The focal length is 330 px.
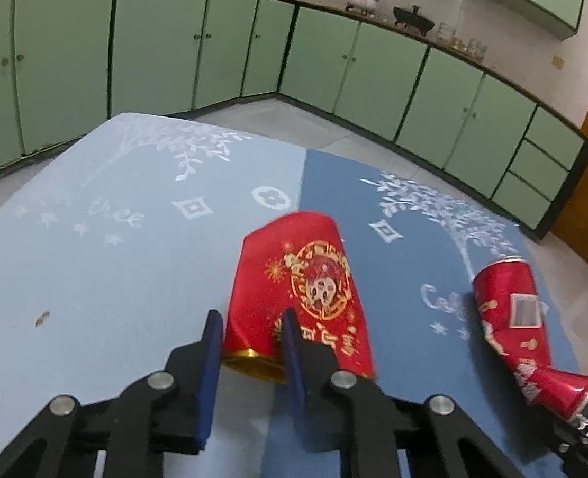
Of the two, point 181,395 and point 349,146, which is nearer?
point 181,395

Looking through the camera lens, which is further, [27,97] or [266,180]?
[27,97]

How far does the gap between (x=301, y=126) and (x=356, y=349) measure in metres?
1.934

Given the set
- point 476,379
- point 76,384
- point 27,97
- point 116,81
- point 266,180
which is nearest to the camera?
point 76,384

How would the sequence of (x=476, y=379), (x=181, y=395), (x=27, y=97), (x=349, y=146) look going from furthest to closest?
(x=349, y=146) → (x=27, y=97) → (x=476, y=379) → (x=181, y=395)

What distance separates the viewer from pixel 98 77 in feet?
3.434

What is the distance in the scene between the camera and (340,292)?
0.147 m

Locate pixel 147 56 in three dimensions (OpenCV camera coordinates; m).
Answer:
(-0.627, -0.828, 1.183)

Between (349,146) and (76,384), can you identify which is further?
(349,146)

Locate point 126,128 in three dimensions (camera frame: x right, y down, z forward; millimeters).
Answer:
(-179, -122, 306)

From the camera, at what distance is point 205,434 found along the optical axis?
63mm

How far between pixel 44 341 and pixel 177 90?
1.615 metres

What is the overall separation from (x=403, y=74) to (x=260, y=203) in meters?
1.922

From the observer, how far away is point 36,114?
35.01 inches

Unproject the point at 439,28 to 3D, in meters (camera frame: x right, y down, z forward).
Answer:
(0.967, -1.315, 1.596)

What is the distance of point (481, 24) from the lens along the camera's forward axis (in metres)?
1.670

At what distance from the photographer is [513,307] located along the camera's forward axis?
0.190 m

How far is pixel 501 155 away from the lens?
163.0cm

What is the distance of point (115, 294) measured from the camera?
16.0cm

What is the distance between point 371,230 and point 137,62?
4.570 feet

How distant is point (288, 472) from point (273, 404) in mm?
35

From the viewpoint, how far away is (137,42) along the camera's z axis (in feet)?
3.608
